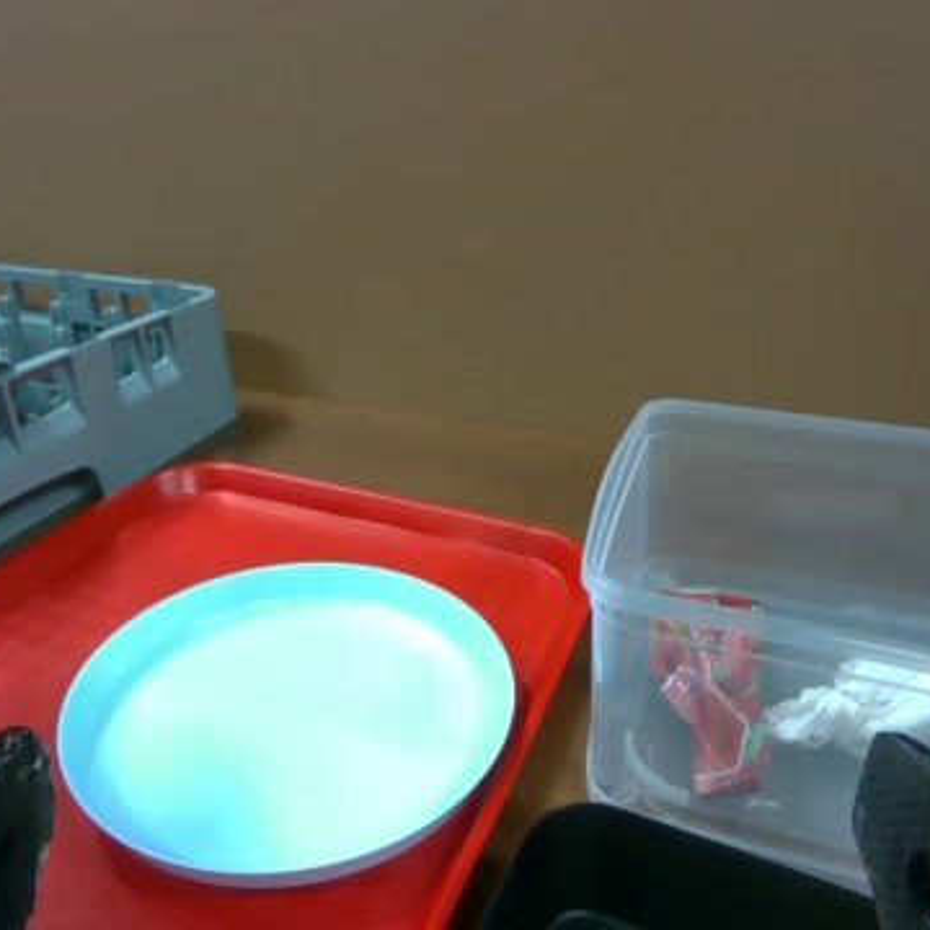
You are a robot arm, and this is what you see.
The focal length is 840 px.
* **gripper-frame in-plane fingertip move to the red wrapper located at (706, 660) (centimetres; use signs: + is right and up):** [8.2, -10.2]
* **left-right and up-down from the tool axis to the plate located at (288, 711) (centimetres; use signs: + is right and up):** [-7.3, -17.7]
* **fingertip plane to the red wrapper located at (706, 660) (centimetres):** 15.2
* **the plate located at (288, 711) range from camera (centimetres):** 36.1
